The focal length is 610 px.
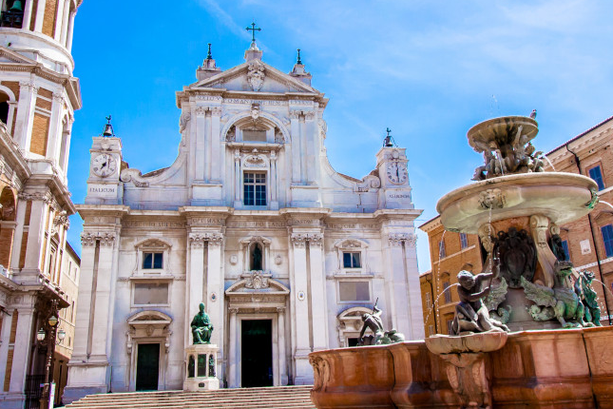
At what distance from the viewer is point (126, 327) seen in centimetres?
3059

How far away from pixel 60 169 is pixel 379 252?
1945cm

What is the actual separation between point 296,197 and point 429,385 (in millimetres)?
26303

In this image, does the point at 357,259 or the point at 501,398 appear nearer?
the point at 501,398

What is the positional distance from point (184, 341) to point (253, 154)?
1033 centimetres

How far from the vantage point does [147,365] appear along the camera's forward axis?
30.7 m

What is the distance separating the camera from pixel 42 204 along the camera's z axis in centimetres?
3415

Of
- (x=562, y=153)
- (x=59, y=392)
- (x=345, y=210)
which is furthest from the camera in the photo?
(x=59, y=392)

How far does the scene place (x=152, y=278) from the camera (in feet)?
103

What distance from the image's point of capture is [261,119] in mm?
34719

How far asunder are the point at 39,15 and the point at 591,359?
3996 cm

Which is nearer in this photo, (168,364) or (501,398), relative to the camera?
(501,398)

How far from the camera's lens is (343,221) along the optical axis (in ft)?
109

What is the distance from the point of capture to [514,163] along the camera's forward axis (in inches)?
390

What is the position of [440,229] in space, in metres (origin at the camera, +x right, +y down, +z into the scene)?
(9.22, 1.73, 41.17)

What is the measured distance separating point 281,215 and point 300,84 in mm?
8363

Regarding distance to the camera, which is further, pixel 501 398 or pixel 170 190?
pixel 170 190

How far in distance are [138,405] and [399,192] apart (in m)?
16.8

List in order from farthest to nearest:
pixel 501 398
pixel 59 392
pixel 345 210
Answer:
pixel 59 392 → pixel 345 210 → pixel 501 398

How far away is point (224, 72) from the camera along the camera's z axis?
35.1 metres

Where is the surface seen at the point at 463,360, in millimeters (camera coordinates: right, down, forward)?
(1662, 1646, 6374)

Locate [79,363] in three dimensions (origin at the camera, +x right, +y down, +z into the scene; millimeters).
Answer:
(-9868, 6997, 29354)

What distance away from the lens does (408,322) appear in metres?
31.5
